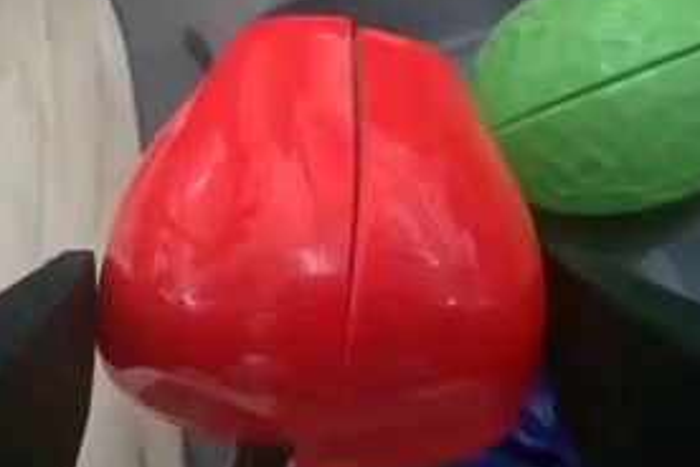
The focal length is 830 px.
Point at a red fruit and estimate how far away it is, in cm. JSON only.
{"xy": [318, 247], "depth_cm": 8.7}
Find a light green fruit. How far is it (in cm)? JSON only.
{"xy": [653, 77], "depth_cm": 14.0}
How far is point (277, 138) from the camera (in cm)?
9.4
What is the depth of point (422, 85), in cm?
10.1
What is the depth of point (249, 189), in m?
0.091
